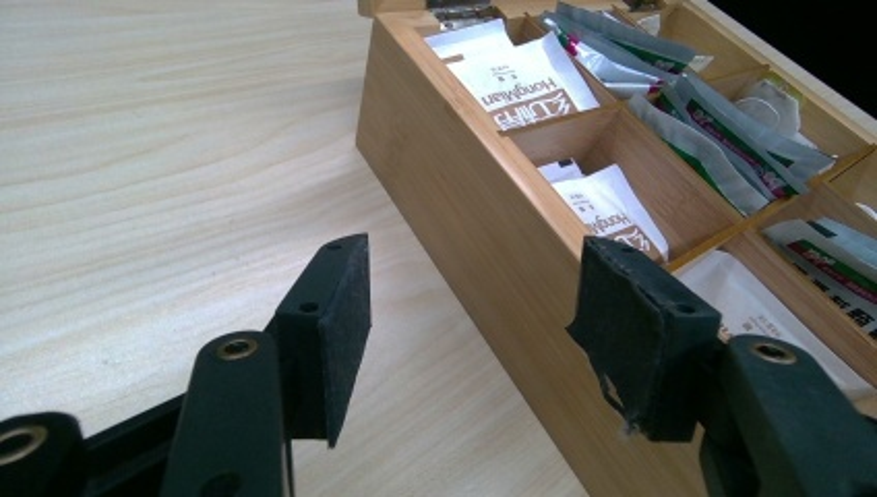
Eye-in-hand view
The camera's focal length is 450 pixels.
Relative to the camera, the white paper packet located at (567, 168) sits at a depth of 198 mm.
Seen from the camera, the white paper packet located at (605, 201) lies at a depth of 192 mm.
